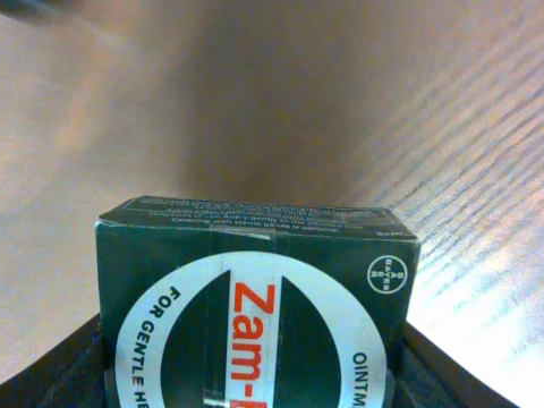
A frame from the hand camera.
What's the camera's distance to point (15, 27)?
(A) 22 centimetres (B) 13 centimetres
(B) 13 centimetres

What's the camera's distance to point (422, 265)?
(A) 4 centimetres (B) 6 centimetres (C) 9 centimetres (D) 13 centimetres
(D) 13 centimetres

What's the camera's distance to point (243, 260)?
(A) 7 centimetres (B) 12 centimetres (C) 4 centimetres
(A) 7 centimetres

